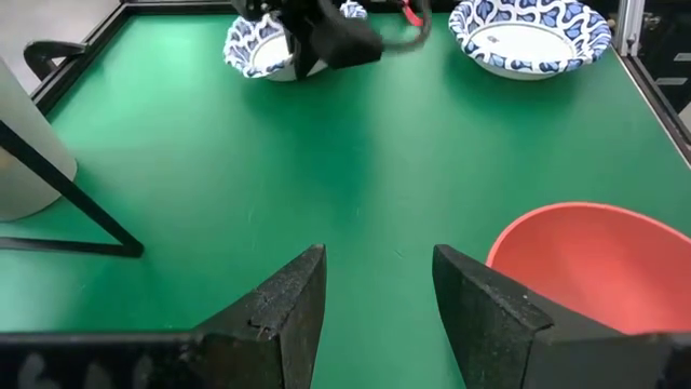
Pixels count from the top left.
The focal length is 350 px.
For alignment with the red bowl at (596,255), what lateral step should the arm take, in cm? Right: 17.0 centimeters
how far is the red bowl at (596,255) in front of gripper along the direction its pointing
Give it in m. Approximately 0.128 meters
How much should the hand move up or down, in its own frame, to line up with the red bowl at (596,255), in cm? Down: 7.0 centimeters
